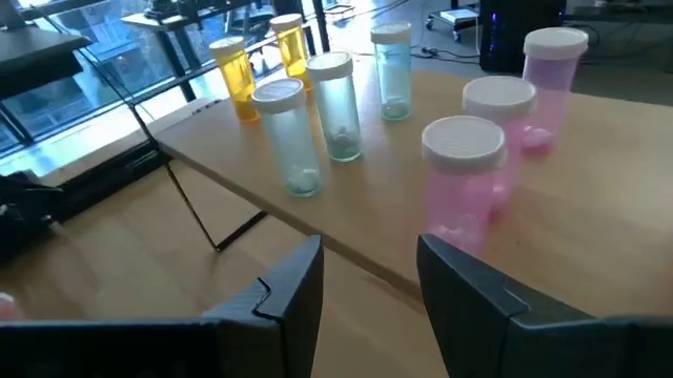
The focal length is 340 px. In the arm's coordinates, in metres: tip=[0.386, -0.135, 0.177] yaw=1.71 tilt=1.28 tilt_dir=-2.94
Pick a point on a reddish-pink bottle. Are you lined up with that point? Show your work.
Reddish-pink bottle: pixel (498, 96)
Spot straight below the gripper: (388, 316)
Error right in the image ~ 0.051 m
Error up in the image ~ 0.045 m
Image right, in the arm's axes = (cos(yaw), sin(yaw)) = (cos(1.71), sin(1.71)) = (-0.139, 0.990)
Image up, in the arm's axes = (-sin(yaw), cos(yaw)) = (-0.990, -0.139)
Move = error right * image right + error up * image up = 0.051 * (-0.139, 0.990) + 0.045 * (-0.990, -0.139) = (-0.052, 0.044) m
Target = tip + move = (0.386, -0.135) + (-0.052, 0.044) = (0.334, -0.091) m
Distance to move = sqrt((-0.052)**2 + 0.044**2) = 0.068 m
Lined up (within 0.02 m)? 0.068 >= 0.02, so no
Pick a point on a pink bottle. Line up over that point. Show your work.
Pink bottle: pixel (554, 46)
Spot straight below the gripper: (388, 316)
Error right in the image ~ 0.091 m
Error up in the image ~ 0.089 m
Image right, in the arm's axes = (cos(yaw), sin(yaw)) = (cos(1.71), sin(1.71)) = (-0.139, 0.990)
Image up, in the arm's axes = (-sin(yaw), cos(yaw)) = (-0.990, -0.139)
Move = error right * image right + error up * image up = 0.091 * (-0.139, 0.990) + 0.089 * (-0.990, -0.139) = (-0.101, 0.078) m
Target = tip + move = (0.386, -0.135) + (-0.101, 0.078) = (0.285, -0.057) m
Distance to move = sqrt((-0.101)**2 + 0.078**2) = 0.128 m
Lined up before moving (within 0.02 m)? 0.128 >= 0.02, so no
